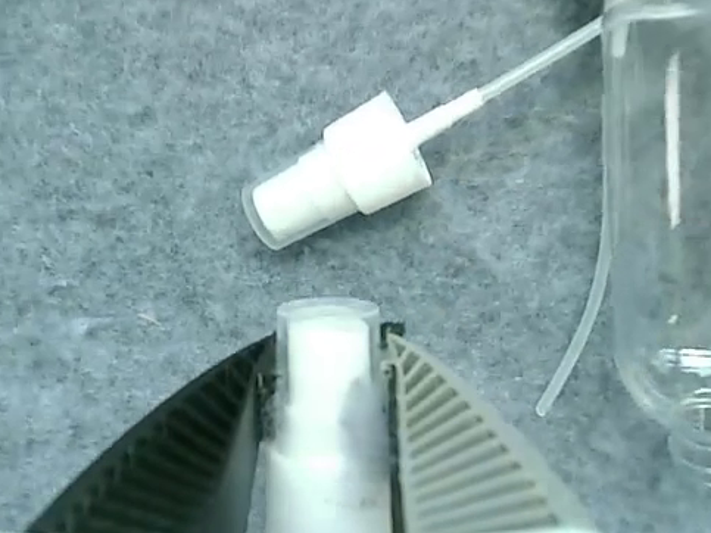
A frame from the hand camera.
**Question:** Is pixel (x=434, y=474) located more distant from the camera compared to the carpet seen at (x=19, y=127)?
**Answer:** Nope

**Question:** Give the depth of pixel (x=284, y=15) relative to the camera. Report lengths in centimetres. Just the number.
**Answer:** 15.3

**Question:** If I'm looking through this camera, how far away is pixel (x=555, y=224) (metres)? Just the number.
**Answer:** 0.166

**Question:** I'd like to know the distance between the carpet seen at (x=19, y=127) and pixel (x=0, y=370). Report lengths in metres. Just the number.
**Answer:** 0.068

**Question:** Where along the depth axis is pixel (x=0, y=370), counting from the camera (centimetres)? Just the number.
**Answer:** 18.0

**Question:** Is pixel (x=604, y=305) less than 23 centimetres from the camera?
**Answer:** Yep

